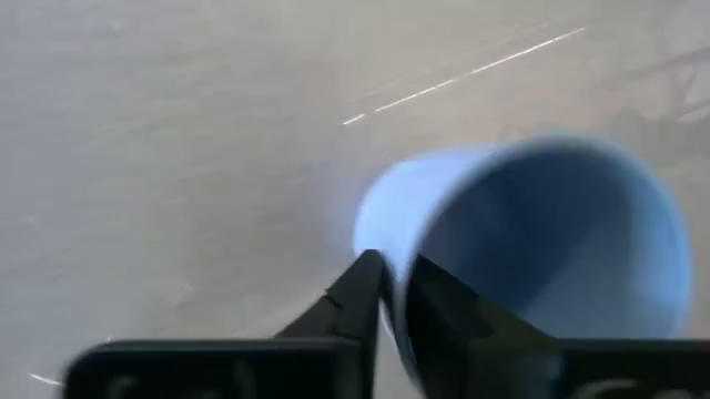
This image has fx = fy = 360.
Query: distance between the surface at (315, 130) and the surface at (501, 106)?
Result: 11.1cm
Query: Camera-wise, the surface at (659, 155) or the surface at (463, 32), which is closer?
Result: the surface at (463, 32)
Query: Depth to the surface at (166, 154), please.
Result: 17.1cm
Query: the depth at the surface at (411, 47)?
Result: 19.6cm
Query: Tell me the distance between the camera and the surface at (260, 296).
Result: 18.3cm
